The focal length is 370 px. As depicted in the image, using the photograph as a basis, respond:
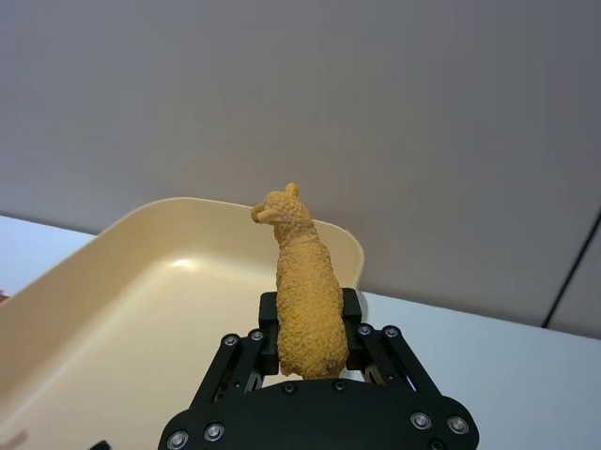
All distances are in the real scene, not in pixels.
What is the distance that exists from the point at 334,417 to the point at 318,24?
0.852 feet

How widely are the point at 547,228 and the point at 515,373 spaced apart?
12.6cm

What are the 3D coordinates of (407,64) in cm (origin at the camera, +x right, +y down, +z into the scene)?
(7.6, -11.7, 26.5)

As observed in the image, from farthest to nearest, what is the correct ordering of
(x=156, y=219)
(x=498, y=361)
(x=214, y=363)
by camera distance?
1. (x=156, y=219)
2. (x=498, y=361)
3. (x=214, y=363)

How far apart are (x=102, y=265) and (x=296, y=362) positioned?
28.8 centimetres

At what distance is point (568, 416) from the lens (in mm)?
281

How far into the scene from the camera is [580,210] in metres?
0.285

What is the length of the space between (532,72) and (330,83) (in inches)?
5.53

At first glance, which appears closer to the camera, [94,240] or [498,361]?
[498,361]

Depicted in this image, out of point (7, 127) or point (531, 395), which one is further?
point (7, 127)

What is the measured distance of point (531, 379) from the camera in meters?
0.305

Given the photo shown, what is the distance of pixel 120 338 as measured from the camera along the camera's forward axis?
345 millimetres

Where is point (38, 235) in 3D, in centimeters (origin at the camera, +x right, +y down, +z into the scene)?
(-35.6, 1.5, 49.2)

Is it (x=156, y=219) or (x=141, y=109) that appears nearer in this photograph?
(x=141, y=109)

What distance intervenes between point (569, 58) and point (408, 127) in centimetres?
10.8

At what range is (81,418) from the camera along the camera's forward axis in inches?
11.33

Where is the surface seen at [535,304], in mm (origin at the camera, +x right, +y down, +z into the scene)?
(218, 74, 342)

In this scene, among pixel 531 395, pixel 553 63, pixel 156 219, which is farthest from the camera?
pixel 156 219

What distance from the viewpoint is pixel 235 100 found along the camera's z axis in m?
0.322

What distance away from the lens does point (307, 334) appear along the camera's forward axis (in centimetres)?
14.5

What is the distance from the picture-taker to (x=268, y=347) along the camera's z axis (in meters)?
0.147

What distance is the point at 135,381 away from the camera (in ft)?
1.025

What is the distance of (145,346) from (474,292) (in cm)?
31.7
